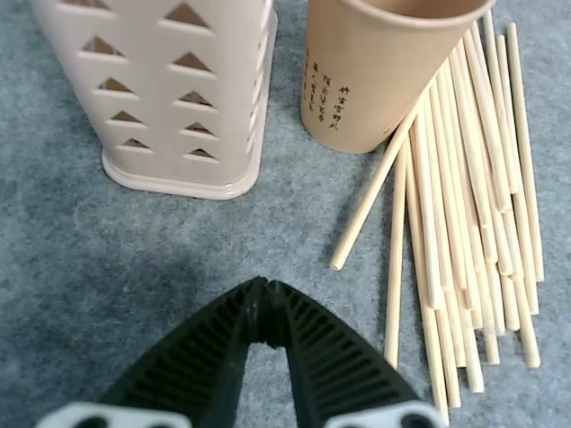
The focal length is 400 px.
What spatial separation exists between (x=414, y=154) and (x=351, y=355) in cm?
13.7

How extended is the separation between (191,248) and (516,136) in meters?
0.191

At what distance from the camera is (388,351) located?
0.162 m

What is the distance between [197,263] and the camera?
0.562ft

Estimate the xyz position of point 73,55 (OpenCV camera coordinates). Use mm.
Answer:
(-60, -45, 117)

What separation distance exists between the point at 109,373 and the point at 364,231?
119mm

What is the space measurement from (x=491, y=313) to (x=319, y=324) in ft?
0.347

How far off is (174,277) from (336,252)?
0.069m

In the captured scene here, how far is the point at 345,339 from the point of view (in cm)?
10.0

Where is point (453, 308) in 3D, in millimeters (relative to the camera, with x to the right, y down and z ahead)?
(72, 41, 173)

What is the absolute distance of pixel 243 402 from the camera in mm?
150

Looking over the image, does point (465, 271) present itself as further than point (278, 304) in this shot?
Yes

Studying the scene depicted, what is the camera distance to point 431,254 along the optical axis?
17.7cm

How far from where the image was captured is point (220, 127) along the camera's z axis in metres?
0.146

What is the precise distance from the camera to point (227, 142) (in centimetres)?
15.5

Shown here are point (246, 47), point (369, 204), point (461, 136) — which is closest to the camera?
point (246, 47)

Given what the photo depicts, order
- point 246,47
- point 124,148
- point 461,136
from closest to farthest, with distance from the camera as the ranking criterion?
point 246,47 < point 124,148 < point 461,136

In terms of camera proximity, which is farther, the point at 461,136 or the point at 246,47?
the point at 461,136

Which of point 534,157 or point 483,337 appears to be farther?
point 534,157

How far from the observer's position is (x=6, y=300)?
15.5cm

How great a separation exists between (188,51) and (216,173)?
6.7 centimetres

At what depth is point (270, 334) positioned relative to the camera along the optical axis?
12.1 centimetres

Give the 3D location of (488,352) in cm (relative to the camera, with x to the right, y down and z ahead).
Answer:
(8.5, 5.8, 16.8)
